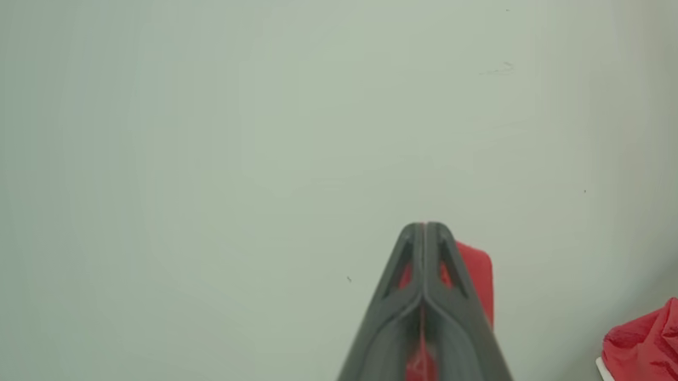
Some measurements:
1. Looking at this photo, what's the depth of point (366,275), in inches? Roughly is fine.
25 in.
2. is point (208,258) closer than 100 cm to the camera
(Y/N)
Y.
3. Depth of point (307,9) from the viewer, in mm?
642 mm.
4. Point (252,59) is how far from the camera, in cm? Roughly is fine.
61 cm.
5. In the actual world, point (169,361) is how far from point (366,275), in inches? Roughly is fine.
11 in.
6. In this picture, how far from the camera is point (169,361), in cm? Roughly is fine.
53 cm.
